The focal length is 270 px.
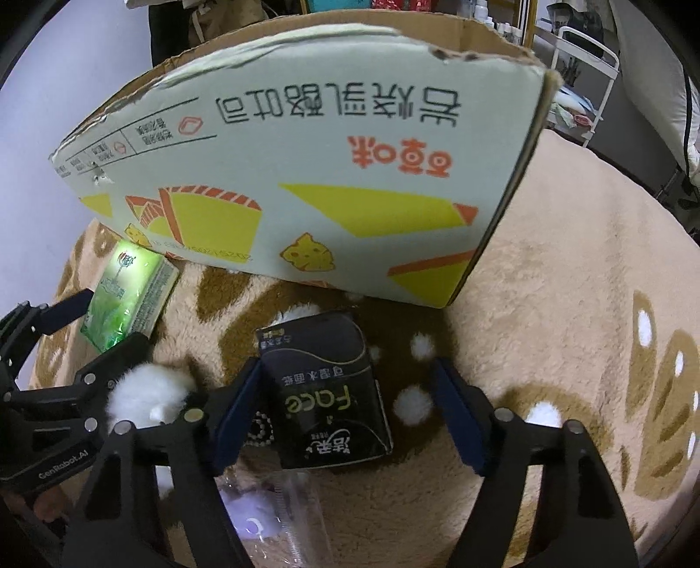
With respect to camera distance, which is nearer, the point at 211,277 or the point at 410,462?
the point at 410,462

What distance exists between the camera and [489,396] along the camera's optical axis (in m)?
0.107

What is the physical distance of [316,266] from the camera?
114 mm

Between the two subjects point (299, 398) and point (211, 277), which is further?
point (211, 277)

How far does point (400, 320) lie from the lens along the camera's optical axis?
0.422 ft

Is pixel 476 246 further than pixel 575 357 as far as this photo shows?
No

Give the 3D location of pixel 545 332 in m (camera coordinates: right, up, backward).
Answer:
(0.106, -0.023, -0.116)

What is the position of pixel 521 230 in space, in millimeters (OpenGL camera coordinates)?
(111, 38, -145)

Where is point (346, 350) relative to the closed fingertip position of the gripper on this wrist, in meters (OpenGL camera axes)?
(-0.002, 0.011, 0.017)

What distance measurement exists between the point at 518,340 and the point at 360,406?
3.37 inches

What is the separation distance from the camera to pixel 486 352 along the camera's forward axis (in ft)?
0.382

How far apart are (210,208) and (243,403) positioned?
0.243 feet

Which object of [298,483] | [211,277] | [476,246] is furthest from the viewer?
[211,277]

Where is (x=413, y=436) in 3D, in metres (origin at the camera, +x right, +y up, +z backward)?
(0.029, -0.065, -0.105)

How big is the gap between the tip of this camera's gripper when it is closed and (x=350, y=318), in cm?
2.6

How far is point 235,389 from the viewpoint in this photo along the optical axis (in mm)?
86

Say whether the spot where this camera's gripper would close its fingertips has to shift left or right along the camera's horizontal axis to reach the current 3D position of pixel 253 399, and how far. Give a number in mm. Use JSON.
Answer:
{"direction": "left", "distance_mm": 39}

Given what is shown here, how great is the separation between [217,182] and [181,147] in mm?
18

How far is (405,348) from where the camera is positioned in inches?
4.83

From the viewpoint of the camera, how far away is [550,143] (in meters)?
0.195

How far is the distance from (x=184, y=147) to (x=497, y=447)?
12.8 centimetres

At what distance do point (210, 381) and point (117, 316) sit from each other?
0.067m

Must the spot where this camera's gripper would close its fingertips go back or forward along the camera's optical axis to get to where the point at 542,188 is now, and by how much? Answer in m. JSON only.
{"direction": "forward", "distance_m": 0.033}

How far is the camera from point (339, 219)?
0.083 metres

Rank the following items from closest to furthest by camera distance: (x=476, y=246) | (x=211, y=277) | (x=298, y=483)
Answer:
(x=476, y=246) → (x=298, y=483) → (x=211, y=277)

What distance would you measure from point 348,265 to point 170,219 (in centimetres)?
8.8

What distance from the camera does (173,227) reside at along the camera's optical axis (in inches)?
4.39
